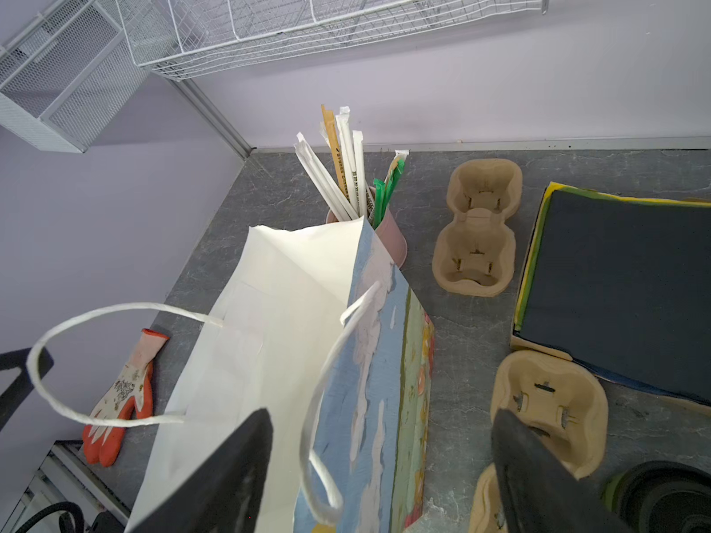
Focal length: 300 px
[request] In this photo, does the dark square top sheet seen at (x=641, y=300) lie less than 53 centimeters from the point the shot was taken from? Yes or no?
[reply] yes
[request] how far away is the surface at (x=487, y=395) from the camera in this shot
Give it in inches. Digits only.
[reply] 15
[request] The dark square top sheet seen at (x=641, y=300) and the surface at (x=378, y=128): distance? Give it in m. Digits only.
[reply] 0.52
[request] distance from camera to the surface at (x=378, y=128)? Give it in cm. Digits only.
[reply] 63
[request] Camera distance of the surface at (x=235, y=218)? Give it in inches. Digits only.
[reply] 29
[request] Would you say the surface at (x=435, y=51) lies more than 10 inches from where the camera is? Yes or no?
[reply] yes
